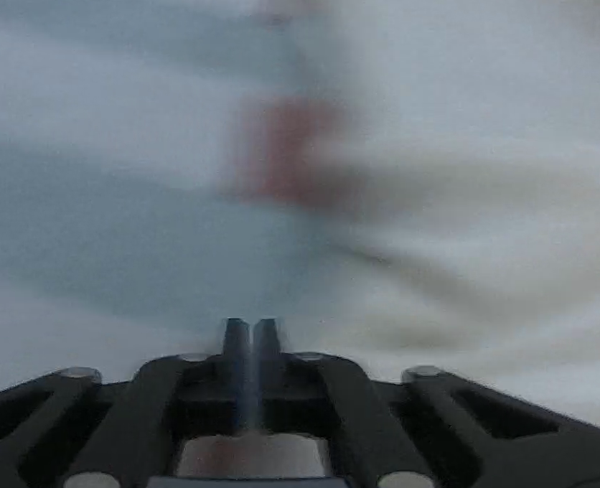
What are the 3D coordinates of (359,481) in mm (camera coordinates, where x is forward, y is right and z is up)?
(68, 9, -32)

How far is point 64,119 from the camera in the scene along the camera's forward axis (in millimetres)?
209

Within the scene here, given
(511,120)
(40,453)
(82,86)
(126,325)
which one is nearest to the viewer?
(40,453)

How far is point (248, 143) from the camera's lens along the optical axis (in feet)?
0.761

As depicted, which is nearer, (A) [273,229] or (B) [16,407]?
(B) [16,407]

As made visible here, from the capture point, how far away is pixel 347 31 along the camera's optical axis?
0.989ft

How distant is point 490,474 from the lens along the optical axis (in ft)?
0.220

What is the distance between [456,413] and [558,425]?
18mm

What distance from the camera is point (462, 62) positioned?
0.322 m

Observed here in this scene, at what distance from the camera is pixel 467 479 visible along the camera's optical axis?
0.073 metres

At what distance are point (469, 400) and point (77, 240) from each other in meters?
0.143

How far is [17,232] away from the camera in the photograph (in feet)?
0.565

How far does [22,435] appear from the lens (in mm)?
70

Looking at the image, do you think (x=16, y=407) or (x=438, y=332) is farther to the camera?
(x=438, y=332)

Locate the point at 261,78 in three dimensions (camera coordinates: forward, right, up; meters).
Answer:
(0.260, -0.018, 0.083)

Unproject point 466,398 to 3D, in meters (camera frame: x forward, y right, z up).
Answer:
(0.091, 0.031, -0.028)

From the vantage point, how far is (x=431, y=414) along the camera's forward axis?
0.087m

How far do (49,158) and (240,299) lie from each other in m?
0.095

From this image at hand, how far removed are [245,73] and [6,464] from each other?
229mm

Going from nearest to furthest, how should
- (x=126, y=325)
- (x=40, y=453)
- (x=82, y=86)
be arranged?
1. (x=40, y=453)
2. (x=126, y=325)
3. (x=82, y=86)

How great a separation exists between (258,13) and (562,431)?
0.916 feet

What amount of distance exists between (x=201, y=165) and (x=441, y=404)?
15.6cm
